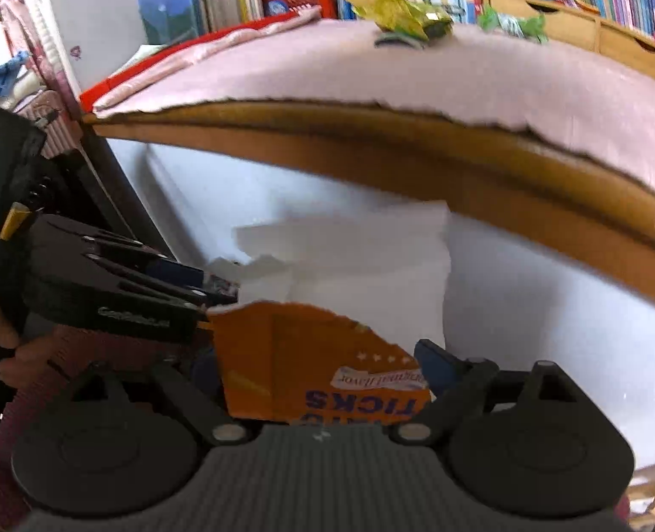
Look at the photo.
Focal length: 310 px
1. the depth at the torn orange cardboard snack box at [309, 364] (cm)?
About 11.8 cm.
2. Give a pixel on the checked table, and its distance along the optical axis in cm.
Not found.
3. Looking at this photo, what's the depth of the pink-covered desk at [305, 65] (cm)?
About 23.0 cm.
4. Estimate, in the real 3D scene, the distance from the spot at pixel [510, 391] to the spot at pixel [90, 100]. I need it in cm.
About 78.6 cm.
